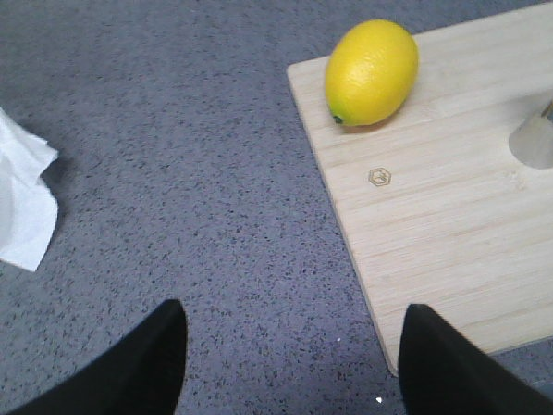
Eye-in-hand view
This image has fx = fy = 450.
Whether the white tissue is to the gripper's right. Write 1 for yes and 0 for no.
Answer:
0
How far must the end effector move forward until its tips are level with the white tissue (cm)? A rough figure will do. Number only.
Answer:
25
